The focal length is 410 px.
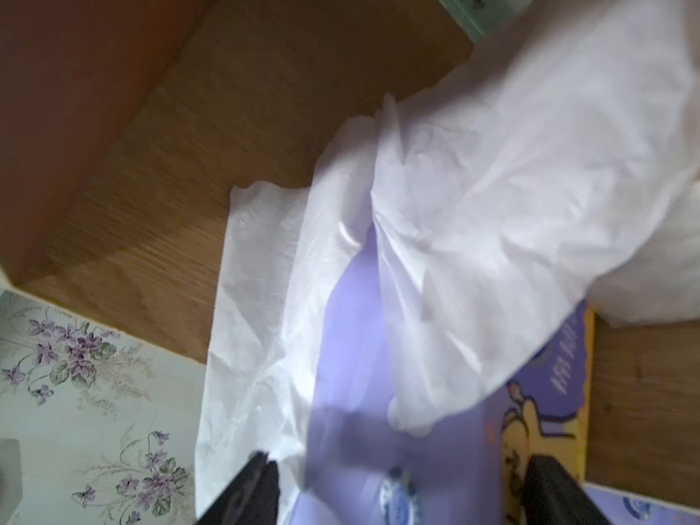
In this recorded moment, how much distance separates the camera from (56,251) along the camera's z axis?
0.456ft

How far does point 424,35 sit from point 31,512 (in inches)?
25.97

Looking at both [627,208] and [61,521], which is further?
[61,521]

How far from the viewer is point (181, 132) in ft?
0.54

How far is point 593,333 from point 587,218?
0.230ft

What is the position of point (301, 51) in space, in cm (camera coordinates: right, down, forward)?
(-2.3, -9.6, 19.9)

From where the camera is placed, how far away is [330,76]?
0.21 metres

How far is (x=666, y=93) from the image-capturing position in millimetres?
59

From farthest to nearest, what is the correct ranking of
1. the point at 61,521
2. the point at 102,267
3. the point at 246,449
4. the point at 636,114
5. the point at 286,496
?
the point at 61,521
the point at 102,267
the point at 246,449
the point at 286,496
the point at 636,114

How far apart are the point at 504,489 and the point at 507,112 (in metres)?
0.07

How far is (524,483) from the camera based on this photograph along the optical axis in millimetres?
89

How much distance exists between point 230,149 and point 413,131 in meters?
0.10

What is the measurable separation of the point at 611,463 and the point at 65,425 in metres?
0.64

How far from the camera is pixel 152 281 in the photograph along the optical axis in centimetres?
15.3

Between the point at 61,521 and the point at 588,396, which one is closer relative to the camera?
the point at 588,396

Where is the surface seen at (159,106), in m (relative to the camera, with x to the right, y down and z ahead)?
(-0.071, -0.056, 0.161)

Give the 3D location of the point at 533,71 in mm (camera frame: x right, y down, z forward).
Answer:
(37, -35, 76)

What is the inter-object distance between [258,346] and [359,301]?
0.05 m

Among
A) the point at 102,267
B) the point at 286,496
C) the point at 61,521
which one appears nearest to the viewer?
the point at 286,496

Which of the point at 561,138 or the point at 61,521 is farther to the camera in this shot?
the point at 61,521

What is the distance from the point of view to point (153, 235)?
0.15 m

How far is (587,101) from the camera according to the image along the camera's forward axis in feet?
0.22

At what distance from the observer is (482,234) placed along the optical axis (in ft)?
0.25
